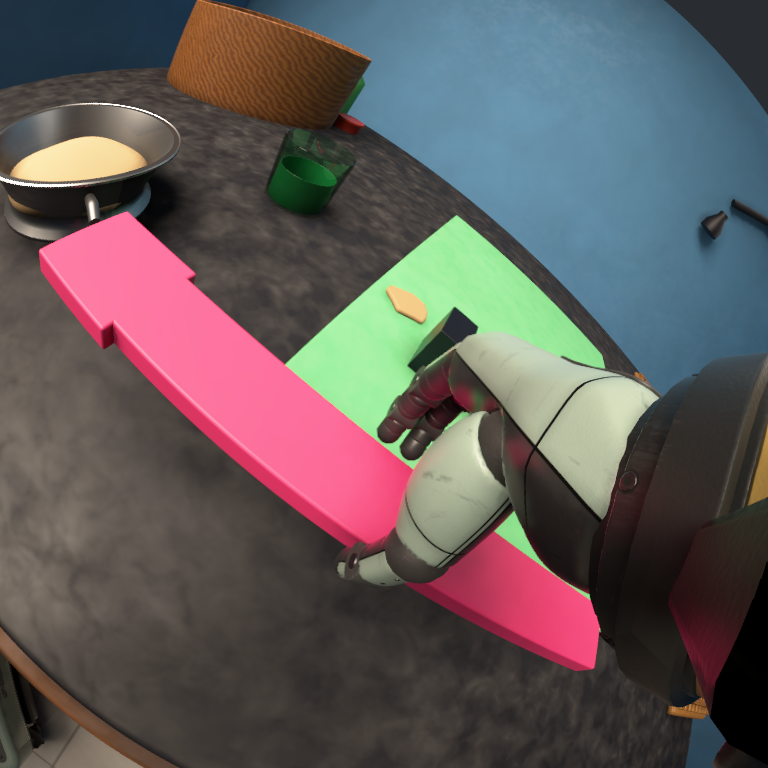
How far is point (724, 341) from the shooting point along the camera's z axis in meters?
1.576

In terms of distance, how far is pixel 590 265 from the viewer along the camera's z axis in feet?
5.773

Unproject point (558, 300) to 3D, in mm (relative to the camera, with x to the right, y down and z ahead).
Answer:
(678, -325, 1287)

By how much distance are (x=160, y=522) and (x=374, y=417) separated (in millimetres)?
274

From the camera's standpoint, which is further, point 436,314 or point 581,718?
point 436,314

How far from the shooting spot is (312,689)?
0.241 m

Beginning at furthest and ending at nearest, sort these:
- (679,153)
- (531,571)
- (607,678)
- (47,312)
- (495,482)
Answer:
(679,153) > (607,678) > (47,312) > (531,571) > (495,482)

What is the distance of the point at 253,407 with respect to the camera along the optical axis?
6.59 inches

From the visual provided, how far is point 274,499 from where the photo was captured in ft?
1.095

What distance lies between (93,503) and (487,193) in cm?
208.5

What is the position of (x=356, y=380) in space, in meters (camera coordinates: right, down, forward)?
(-0.035, -0.004, 0.467)

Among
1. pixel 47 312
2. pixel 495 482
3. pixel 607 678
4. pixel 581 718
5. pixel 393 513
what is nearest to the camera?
pixel 495 482

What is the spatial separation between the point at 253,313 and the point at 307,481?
0.345 metres

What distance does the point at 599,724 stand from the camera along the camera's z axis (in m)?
0.332

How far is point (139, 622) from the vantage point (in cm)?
20.2

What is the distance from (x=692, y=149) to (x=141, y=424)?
236.4 cm

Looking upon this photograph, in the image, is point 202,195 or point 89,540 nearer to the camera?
point 89,540

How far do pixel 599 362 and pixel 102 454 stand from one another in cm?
134.9

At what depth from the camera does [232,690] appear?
20.8cm

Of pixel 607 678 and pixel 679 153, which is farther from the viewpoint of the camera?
pixel 679 153

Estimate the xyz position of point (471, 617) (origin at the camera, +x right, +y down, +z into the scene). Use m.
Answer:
(0.050, 0.133, 0.175)

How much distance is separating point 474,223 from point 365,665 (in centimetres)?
134.1

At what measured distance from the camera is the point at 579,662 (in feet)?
0.588
